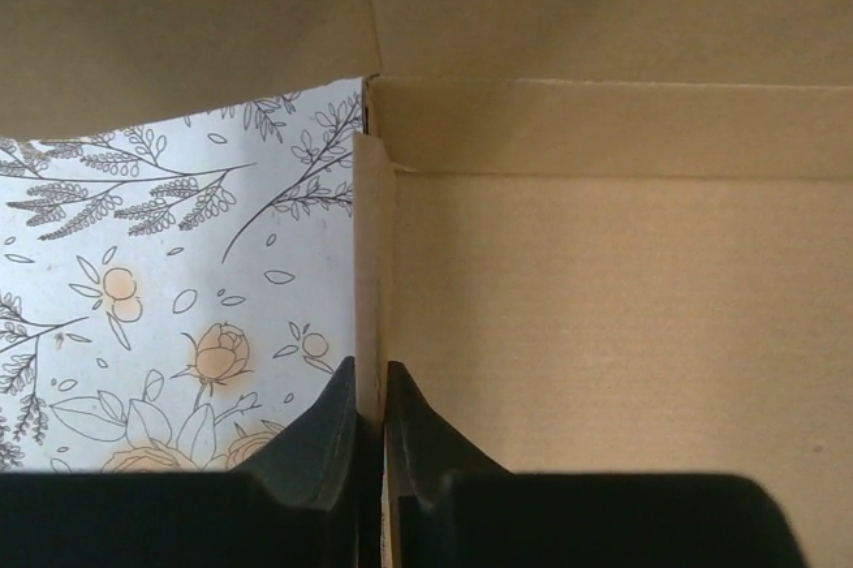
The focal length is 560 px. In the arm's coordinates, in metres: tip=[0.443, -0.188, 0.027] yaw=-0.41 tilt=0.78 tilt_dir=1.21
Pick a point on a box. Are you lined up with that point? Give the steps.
Box: at (645, 164)
Spot straight below the gripper: (377, 372)
Error right in the image ~ 0.072 m
Error up in the image ~ 0.056 m
Image right, in the arm's axes = (cos(yaw), sin(yaw)) = (cos(-0.41), sin(-0.41)) = (0.917, -0.399)
Image up, in the arm's axes = (-sin(yaw), cos(yaw)) = (0.399, 0.917)
Move = error right * image right + error up * image up = 0.072 * (0.917, -0.399) + 0.056 * (0.399, 0.917) = (0.088, 0.023) m
Goal = tip + move = (0.443, -0.188) + (0.088, 0.023) = (0.531, -0.165) m
Length of the move = sqrt(0.088**2 + 0.023**2) = 0.091 m
Lined up (within 0.02 m)? 0.091 >= 0.02, so no
